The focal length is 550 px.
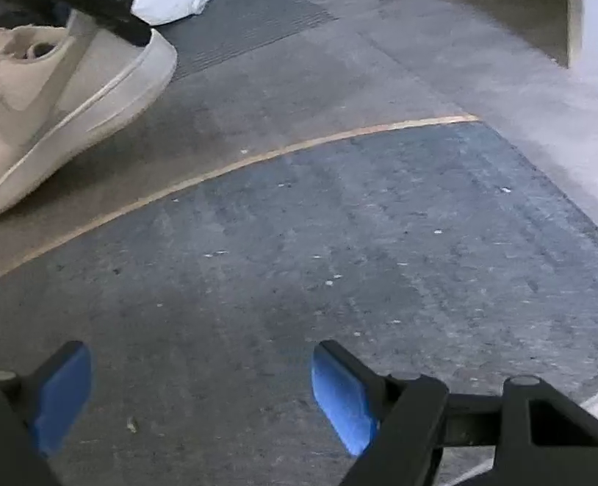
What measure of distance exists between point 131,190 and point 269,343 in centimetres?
20.7

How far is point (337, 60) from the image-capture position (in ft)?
1.699

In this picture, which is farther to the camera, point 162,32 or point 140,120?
point 162,32

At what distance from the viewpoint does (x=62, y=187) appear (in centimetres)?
47.0

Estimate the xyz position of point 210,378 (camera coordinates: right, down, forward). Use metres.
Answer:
(-0.048, 0.075, 0.296)

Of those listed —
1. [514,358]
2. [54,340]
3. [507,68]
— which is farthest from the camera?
[507,68]

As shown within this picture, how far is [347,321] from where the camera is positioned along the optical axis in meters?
0.305

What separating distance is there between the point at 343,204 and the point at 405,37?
10.11 inches

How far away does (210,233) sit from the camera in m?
0.381

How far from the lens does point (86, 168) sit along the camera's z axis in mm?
481

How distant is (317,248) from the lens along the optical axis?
348 mm

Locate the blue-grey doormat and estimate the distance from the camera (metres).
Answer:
(375, 235), 0.346 metres

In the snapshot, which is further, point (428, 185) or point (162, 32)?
point (162, 32)

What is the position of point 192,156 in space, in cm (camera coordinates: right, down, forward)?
(-8.9, -7.4, 45.4)

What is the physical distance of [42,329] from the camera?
347 mm

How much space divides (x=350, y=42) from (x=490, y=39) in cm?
14.6

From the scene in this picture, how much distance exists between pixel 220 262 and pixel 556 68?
13.61 inches

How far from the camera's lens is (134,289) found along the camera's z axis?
1.172ft
